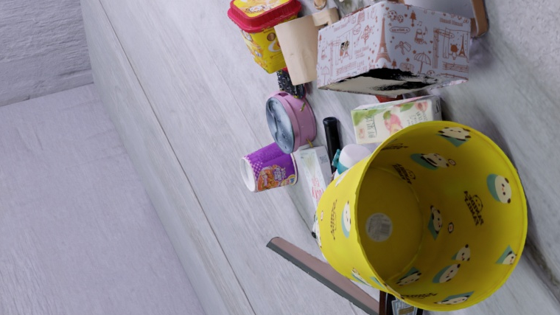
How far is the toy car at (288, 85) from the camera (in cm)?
130.6
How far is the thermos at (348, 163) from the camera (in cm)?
117.5
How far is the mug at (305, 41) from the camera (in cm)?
113.8
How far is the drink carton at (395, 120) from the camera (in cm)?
95.4
